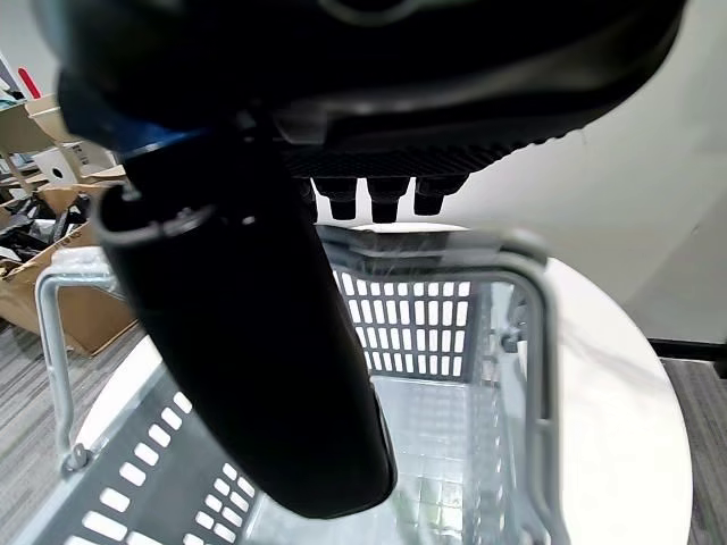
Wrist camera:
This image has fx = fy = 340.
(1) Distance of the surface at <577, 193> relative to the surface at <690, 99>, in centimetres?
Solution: Estimated: 19.6 cm.
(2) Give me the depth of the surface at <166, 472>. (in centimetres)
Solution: The camera is 25.7 cm from the surface at <166, 472>.
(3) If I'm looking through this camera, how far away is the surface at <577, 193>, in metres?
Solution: Depth: 0.643 m.
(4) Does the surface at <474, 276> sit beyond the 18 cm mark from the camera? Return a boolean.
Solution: false
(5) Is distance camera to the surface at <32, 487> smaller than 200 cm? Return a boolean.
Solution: true
